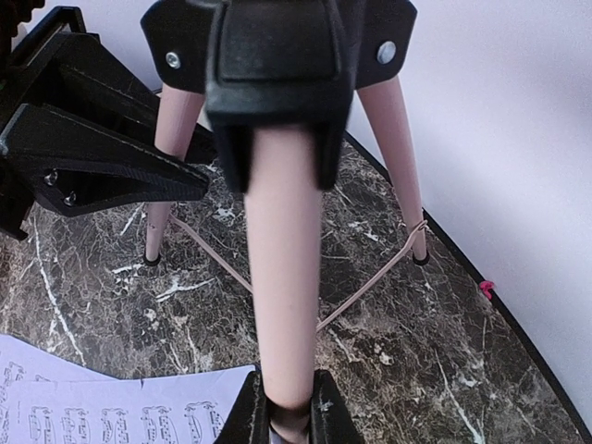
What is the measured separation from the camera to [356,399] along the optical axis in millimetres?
276

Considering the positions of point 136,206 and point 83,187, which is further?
point 136,206

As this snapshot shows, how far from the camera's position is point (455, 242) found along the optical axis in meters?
0.418

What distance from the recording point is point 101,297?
12.63 inches

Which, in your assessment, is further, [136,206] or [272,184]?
[136,206]

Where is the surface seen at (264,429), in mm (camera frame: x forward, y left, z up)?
(63, 5, -48)

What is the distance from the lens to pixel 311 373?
0.072m

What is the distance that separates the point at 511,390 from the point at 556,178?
247 millimetres

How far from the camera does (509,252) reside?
0.337m

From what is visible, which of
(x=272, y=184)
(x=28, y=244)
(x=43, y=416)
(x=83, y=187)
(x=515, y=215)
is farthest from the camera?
(x=28, y=244)

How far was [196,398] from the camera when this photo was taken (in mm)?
266

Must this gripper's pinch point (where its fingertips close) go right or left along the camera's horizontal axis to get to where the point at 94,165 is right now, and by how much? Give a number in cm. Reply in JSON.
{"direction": "left", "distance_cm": 6.7}

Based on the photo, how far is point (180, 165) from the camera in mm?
108

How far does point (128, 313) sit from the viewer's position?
0.313 meters

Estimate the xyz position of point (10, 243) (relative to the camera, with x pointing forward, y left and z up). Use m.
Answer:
(0.348, 0.414, -0.031)

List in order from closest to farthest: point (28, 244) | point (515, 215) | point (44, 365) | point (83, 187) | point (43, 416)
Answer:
point (83, 187) → point (43, 416) → point (44, 365) → point (515, 215) → point (28, 244)

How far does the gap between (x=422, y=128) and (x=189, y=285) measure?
36.9cm

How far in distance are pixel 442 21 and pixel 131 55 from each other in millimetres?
597

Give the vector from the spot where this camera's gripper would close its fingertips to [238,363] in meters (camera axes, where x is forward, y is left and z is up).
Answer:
(0.199, 0.050, -0.089)

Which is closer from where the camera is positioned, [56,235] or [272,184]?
[272,184]

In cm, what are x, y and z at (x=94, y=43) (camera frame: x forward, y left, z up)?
(9.7, 7.7, 7.2)

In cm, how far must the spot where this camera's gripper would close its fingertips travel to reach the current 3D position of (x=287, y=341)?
4.1

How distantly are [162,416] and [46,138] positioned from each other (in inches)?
10.79

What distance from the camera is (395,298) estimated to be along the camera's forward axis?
0.347 m

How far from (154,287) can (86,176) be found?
0.240 meters

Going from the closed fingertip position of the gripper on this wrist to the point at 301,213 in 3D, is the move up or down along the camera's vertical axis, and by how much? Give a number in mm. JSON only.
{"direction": "up", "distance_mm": 53}

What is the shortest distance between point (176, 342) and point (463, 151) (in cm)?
40.9
